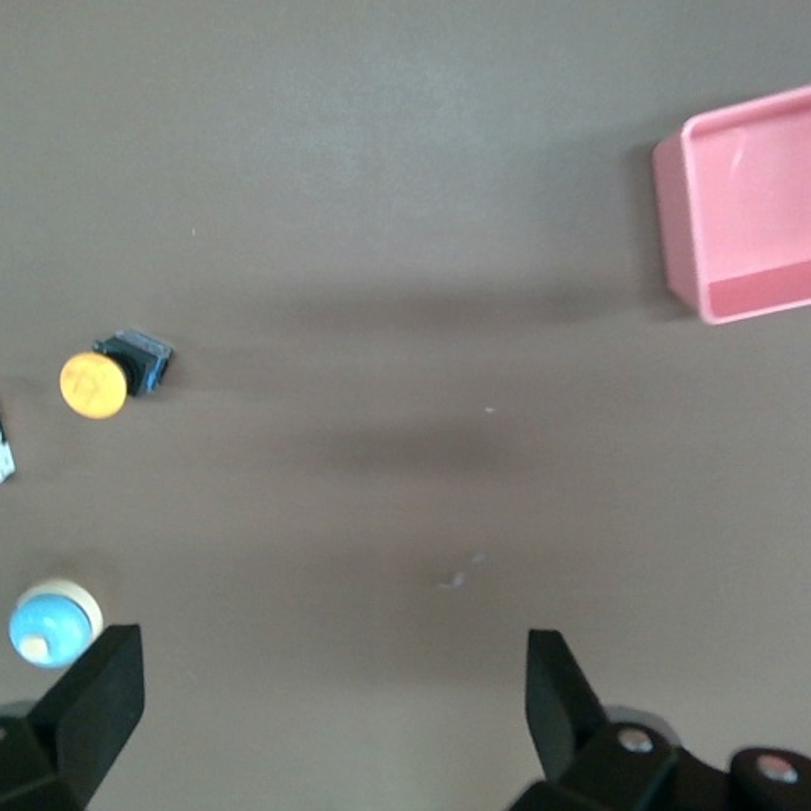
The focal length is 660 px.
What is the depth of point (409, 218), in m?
0.418
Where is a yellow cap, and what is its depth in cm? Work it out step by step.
Position in the image: (93, 381)
Edge pixels: (92, 352), (92, 418)
Size in the image = 418 - 352 = 66 px
Actual size: about 3.9 cm
Distance from the camera = focal length * actual size / size in the image = 660 * 3.9 / 66 = 39.0 cm
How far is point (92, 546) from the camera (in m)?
0.502
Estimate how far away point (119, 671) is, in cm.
13.6
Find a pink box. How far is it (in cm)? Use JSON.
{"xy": [791, 190], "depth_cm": 39.8}
